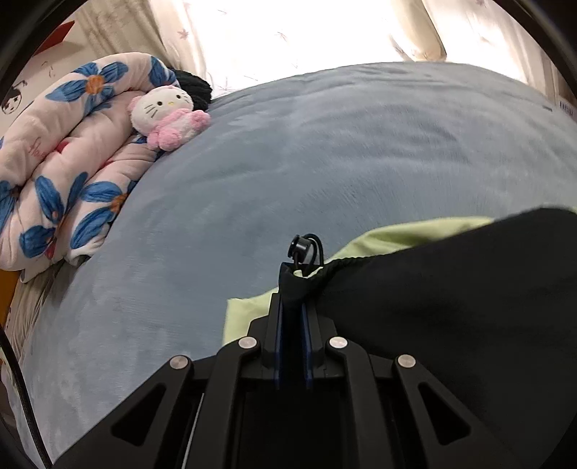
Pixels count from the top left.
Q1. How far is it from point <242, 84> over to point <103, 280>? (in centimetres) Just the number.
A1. 83.7

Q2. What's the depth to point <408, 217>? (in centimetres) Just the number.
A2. 13.4

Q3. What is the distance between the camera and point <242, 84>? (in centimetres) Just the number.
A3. 69.9

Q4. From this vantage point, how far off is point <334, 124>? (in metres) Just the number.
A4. 0.250

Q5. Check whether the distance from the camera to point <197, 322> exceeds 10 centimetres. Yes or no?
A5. yes

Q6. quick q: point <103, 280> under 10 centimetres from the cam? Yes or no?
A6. no

